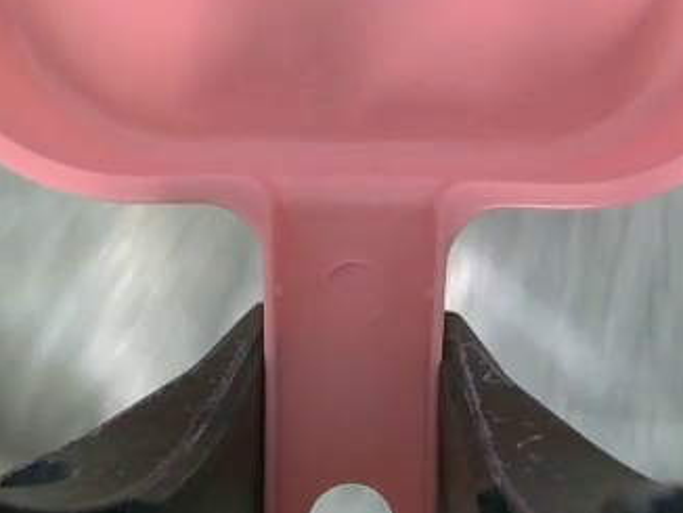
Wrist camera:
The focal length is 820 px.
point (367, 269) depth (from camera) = 0.127 m.
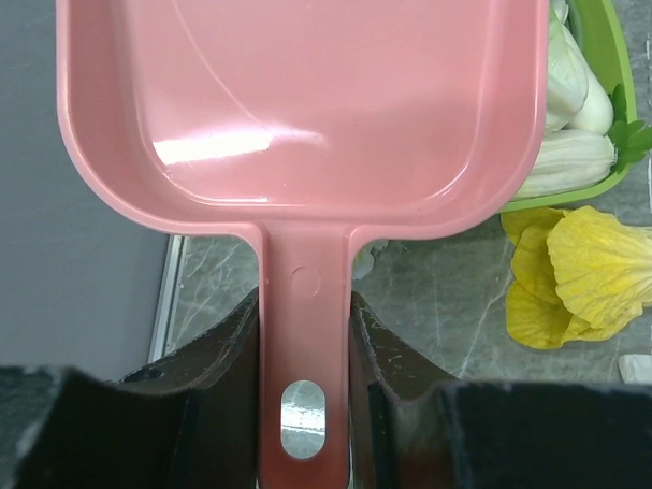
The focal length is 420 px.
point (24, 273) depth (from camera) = 0.319 m.
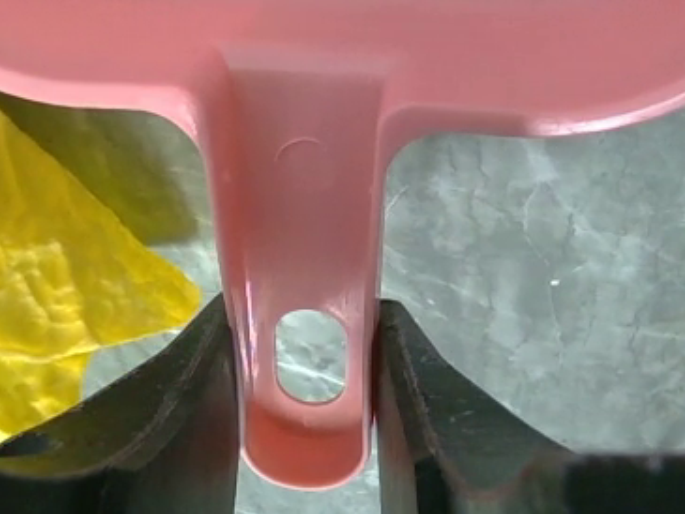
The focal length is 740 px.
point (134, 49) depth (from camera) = 0.104 m.
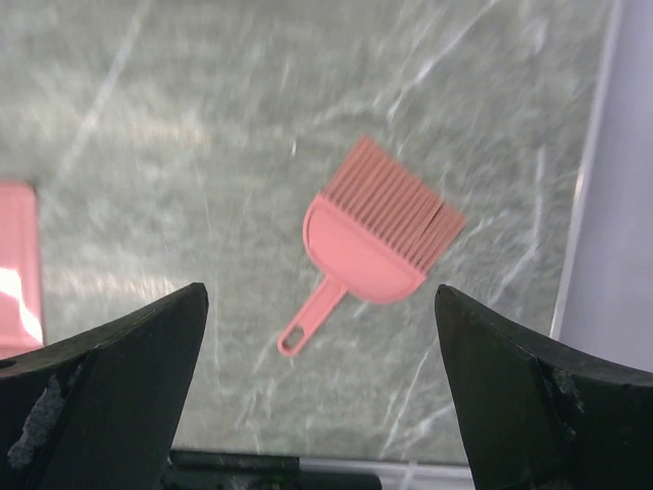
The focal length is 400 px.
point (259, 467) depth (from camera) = 0.371 m.
